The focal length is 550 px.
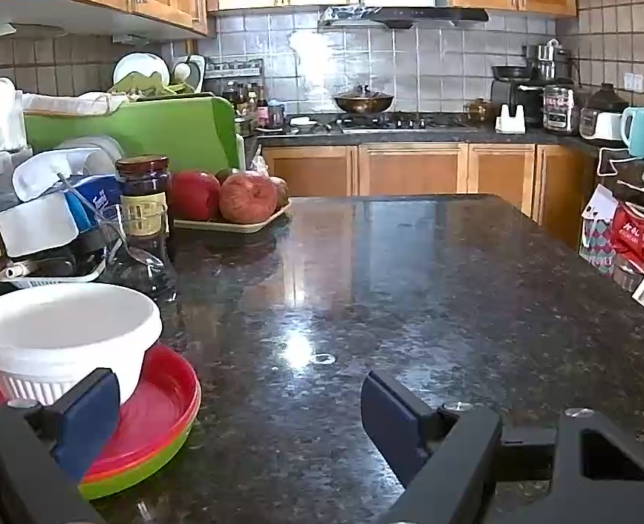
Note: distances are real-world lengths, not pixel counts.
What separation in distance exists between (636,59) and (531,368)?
2512 millimetres

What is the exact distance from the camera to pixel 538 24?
2.977 m

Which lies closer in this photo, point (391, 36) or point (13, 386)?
point (13, 386)

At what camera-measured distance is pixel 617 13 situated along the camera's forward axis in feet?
7.609

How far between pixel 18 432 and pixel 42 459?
0.40 inches

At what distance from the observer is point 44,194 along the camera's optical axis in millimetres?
544

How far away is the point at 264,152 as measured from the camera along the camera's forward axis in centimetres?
263.9

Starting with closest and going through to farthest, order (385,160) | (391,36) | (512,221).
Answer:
(512,221), (385,160), (391,36)

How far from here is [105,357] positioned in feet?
0.818

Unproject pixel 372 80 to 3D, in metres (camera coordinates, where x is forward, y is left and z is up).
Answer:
(3.118, -0.312, 1.051)

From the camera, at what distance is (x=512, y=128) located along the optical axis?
2.745 metres

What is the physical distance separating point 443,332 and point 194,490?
0.838 feet

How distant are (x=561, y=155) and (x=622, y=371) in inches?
102.88

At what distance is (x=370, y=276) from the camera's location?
582 mm

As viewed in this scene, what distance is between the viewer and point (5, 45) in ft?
3.937

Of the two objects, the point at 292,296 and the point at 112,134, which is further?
the point at 112,134

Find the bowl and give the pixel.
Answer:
[62,335]

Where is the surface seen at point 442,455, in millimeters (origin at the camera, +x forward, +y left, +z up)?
(79, -19, -29)
